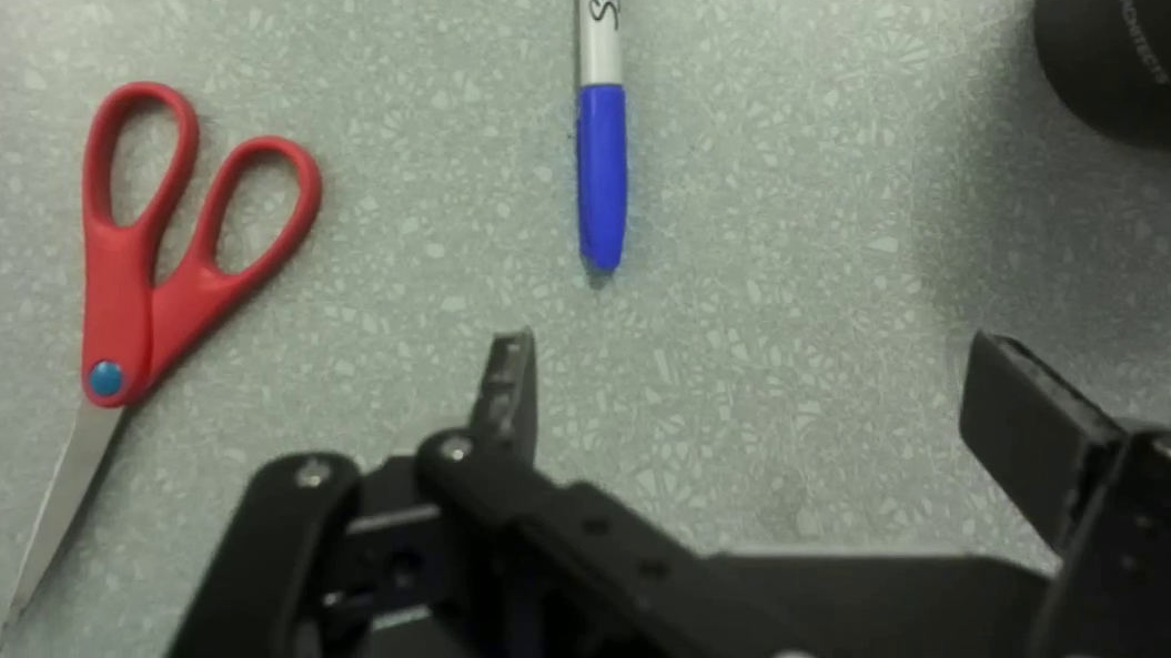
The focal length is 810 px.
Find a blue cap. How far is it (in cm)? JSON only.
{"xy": [603, 184], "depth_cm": 22.7}
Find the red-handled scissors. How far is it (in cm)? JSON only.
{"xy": [149, 317], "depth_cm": 24.1}
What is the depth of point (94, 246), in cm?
24.1
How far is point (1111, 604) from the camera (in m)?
0.077
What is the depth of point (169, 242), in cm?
24.7
